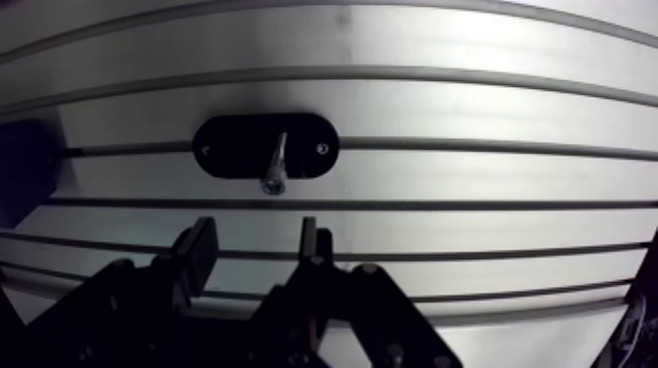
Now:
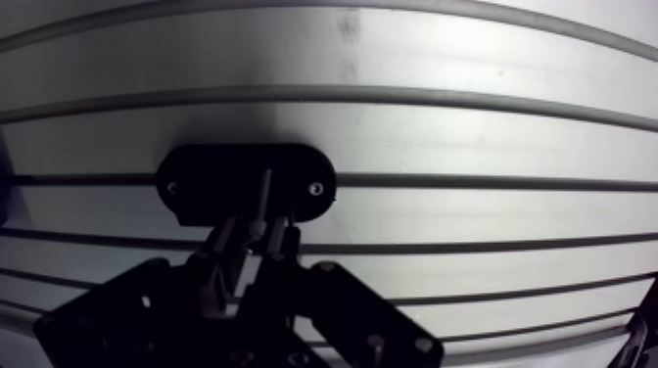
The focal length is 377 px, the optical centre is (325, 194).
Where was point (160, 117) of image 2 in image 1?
[196, 95]
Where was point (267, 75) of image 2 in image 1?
[277, 60]
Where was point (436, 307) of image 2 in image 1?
[433, 264]
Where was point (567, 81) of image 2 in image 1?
[533, 56]
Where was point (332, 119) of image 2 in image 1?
[333, 93]
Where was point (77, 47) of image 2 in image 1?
[127, 40]
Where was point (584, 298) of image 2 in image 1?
[576, 263]
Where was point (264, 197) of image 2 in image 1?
[279, 153]
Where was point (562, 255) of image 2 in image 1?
[548, 218]
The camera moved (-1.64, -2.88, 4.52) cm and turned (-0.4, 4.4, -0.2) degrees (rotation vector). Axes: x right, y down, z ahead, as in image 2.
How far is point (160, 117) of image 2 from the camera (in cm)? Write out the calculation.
In image 1: (196, 95)
Lens distortion: too large to triangulate
Estimated depth ≈ 19.3 cm
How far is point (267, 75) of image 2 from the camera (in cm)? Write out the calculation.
In image 1: (277, 60)
Lens distortion: too large to triangulate
Estimated depth ≈ 18.2 cm
